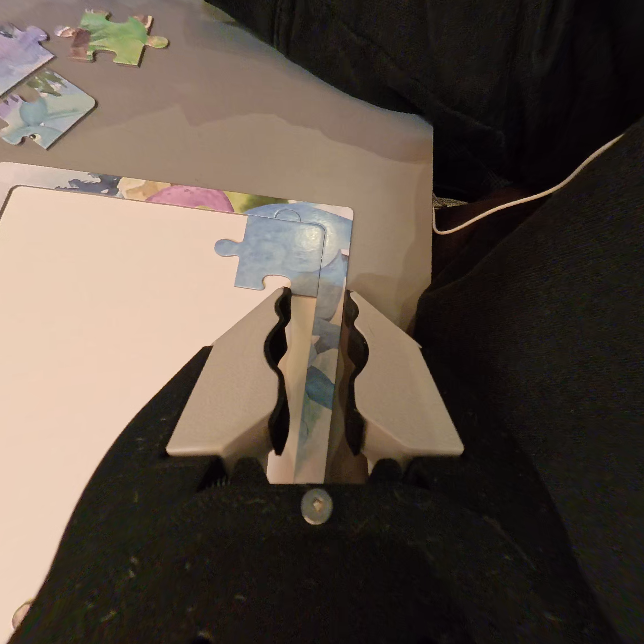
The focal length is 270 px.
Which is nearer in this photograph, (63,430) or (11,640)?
(11,640)

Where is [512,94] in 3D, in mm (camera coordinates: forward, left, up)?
(158, -111, 134)

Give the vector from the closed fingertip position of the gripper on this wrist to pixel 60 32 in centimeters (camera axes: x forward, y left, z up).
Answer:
(3.4, 18.0, 18.5)

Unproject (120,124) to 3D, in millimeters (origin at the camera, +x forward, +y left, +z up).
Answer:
(173, 129, 126)

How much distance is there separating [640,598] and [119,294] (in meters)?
0.22

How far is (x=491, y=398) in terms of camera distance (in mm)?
100

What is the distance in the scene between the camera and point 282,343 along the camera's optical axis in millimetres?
105

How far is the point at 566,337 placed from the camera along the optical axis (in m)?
0.08

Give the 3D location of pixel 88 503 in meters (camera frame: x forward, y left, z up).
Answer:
(0.054, 0.046, -0.036)

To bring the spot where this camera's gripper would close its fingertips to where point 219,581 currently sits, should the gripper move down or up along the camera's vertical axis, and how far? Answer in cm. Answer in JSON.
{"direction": "down", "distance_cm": 5.4}

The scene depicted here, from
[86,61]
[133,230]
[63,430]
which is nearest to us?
[63,430]

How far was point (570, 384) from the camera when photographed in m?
0.08

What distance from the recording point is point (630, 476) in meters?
0.07

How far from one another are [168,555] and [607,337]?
0.371 ft

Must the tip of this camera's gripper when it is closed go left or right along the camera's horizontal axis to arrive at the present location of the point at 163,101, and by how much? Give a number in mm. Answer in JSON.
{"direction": "left", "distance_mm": 104}

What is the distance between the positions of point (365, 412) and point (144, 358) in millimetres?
126

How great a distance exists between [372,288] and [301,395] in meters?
0.07

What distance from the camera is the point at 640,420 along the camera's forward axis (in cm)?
6.8

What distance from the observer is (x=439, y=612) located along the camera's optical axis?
0.128 ft

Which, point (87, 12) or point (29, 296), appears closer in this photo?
point (29, 296)

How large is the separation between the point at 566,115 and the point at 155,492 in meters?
0.26

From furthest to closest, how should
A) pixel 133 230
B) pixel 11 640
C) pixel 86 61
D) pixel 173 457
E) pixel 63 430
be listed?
pixel 86 61
pixel 133 230
pixel 63 430
pixel 173 457
pixel 11 640

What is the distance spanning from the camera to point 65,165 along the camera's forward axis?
0.17 m

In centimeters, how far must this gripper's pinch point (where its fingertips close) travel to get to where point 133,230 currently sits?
11.6

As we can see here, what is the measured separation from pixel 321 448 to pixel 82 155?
0.738 feet

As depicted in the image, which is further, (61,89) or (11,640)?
(61,89)

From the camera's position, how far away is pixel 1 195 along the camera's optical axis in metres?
0.16
